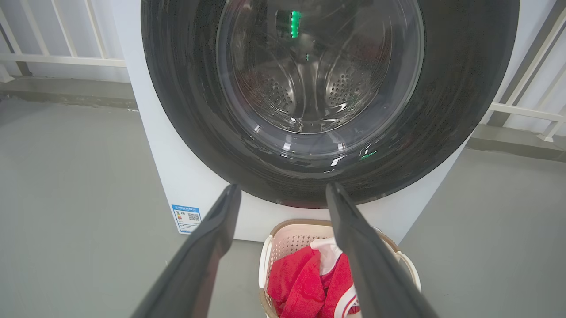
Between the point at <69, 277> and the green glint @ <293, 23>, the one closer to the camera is the green glint @ <293, 23>.
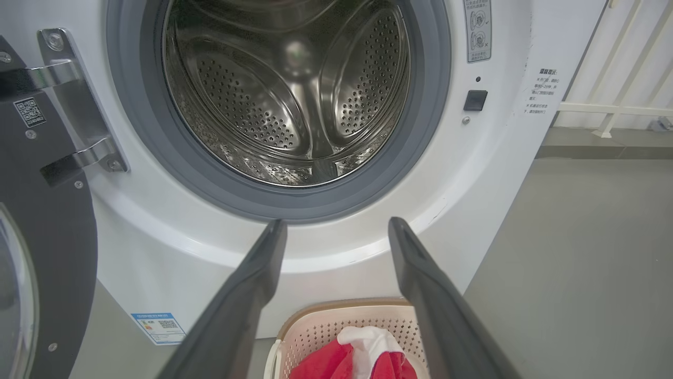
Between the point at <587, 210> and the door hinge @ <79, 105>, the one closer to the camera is the door hinge @ <79, 105>.
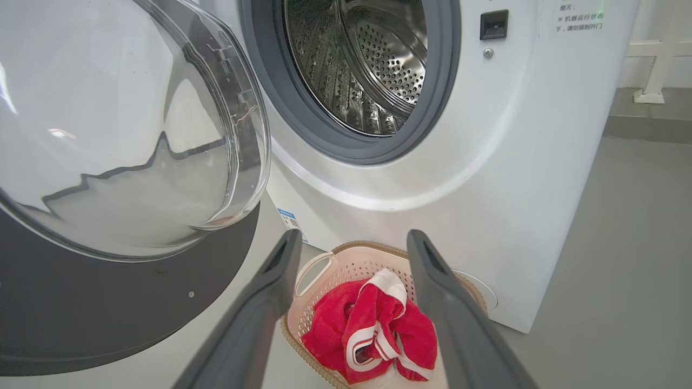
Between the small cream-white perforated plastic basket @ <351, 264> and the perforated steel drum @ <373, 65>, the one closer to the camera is the small cream-white perforated plastic basket.
